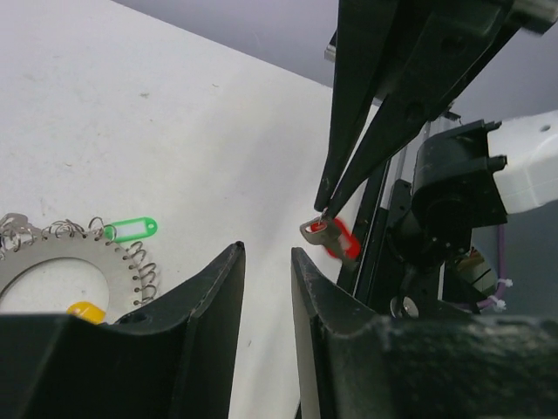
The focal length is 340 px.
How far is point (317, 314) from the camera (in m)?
0.077
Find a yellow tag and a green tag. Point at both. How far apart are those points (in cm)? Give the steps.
Yellow tag: at (85, 310), depth ≈ 28.3 cm
Green tag: at (136, 229), depth ≈ 33.6 cm
Offset across the image ≈ 6.8 cm
Depth offset = 33.6 - 28.3 = 5.3 cm
Straight-line distance = sqrt(offset across the image^2 + depth offset^2) = sqrt(6.8^2 + 5.3^2) = 8.6 cm
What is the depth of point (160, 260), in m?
0.325
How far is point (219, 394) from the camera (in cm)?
9.5
